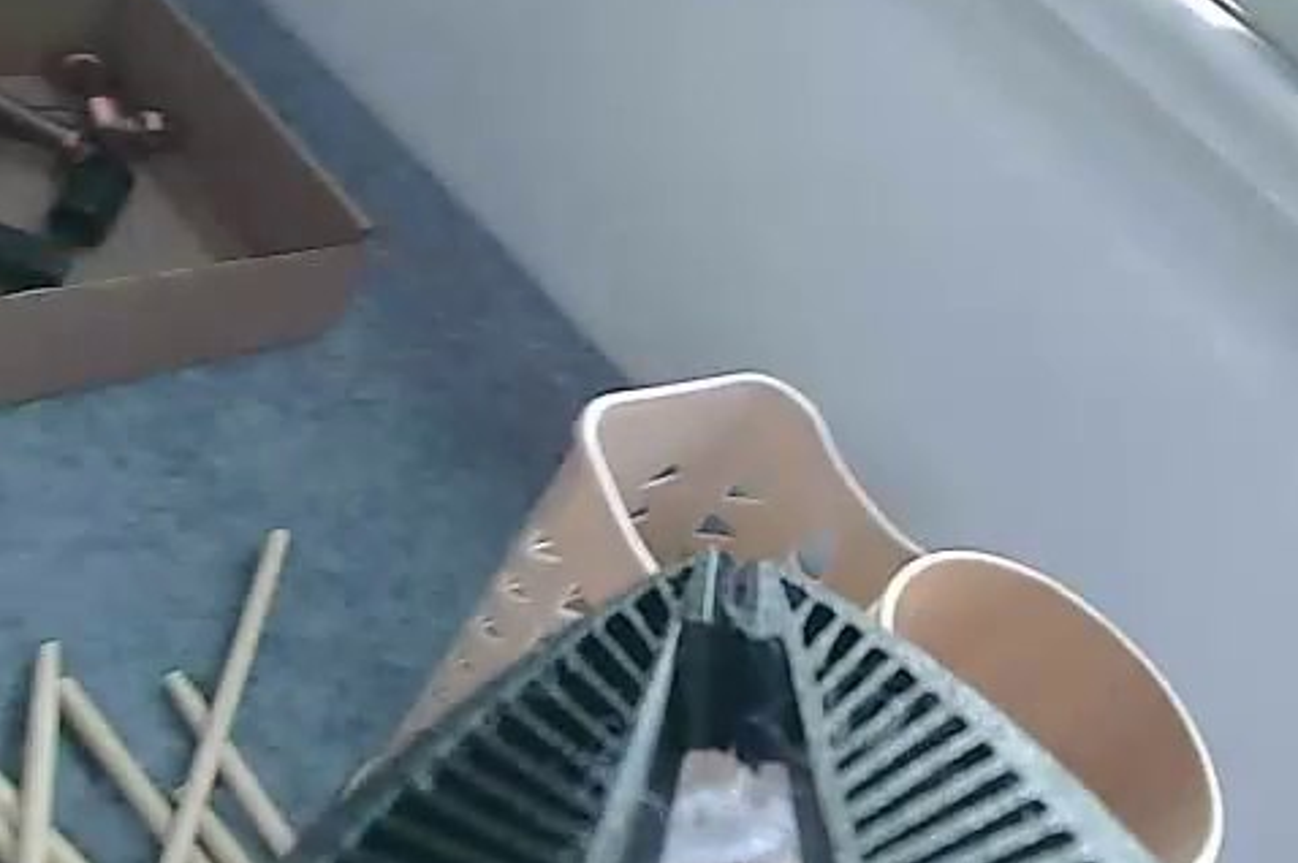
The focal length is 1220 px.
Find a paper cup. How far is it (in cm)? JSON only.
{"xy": [992, 620], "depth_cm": 26.3}
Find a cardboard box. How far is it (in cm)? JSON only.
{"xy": [177, 308], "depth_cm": 38.4}
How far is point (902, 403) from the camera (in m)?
0.49
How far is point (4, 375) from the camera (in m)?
0.35
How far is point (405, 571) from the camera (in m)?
0.40
